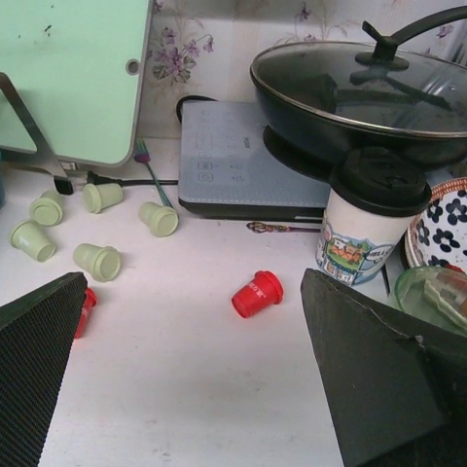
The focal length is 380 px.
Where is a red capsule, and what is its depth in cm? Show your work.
Location: (258, 293)
Endpoints: (233, 304), (280, 281)
Size in the image = √((280 - 233)² + (304 - 281)²) = 52 px
True size ≈ 4.9 cm
Distance = focal length × true size / size in the image = 380 × 4.9 / 52 = 35.8 cm
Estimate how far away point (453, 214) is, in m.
0.410
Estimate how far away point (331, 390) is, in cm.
11.7
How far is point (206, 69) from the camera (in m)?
0.610
